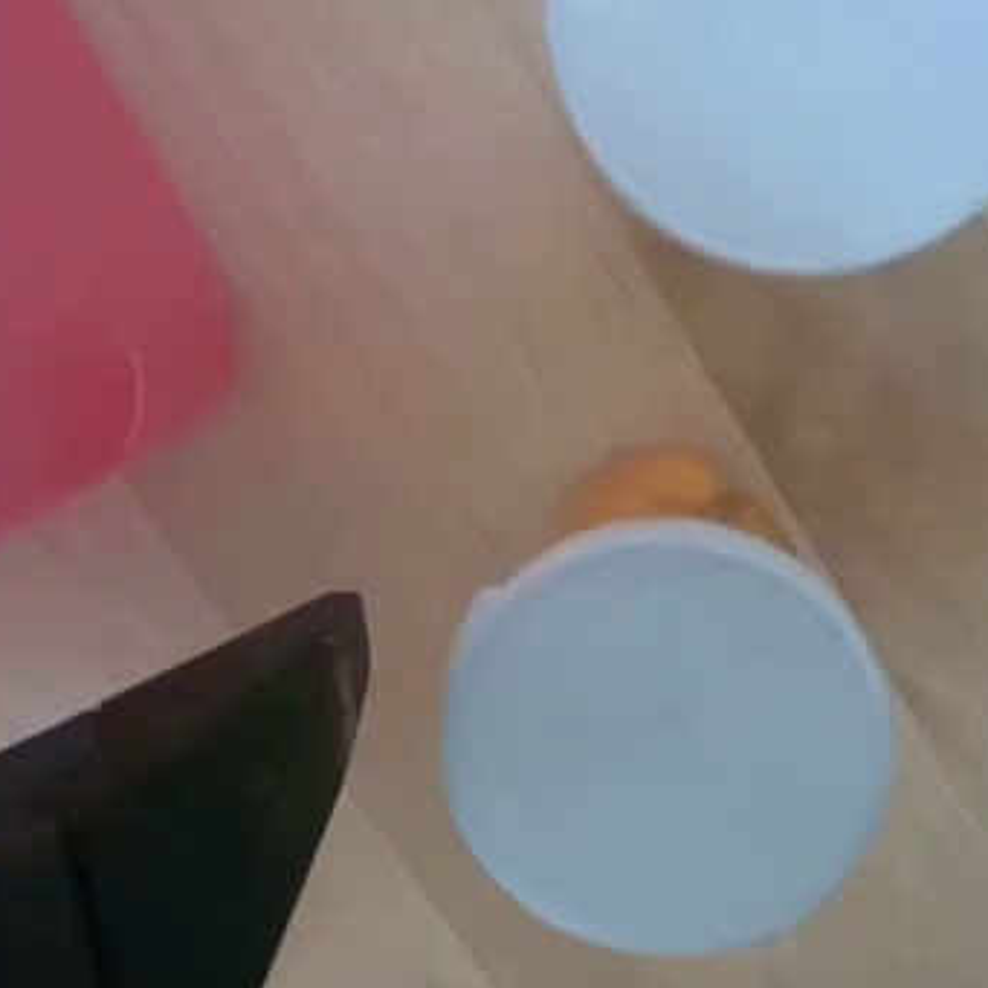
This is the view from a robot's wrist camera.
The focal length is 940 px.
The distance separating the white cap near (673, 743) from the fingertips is 1.8 centimetres.
